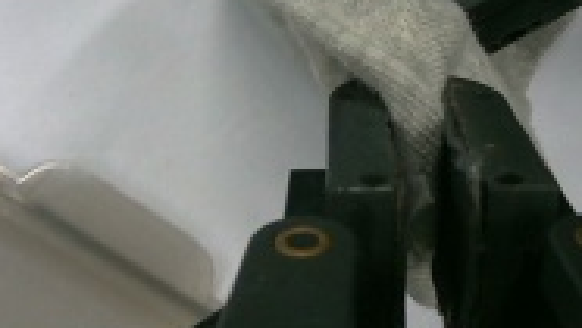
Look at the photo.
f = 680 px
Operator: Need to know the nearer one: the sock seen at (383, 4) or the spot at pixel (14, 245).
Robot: The sock seen at (383, 4).
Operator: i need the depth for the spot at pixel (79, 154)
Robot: 14.8cm.
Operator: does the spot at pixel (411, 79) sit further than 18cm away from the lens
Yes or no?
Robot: No.
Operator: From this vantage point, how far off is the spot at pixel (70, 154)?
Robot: 14.7cm.
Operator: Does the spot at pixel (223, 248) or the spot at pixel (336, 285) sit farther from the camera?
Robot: The spot at pixel (223, 248).
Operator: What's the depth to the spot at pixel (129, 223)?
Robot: 14.6cm.
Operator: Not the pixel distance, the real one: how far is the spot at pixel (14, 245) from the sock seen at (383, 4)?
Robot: 9.2cm.
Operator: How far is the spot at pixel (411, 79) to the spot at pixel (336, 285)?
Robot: 3.8cm.
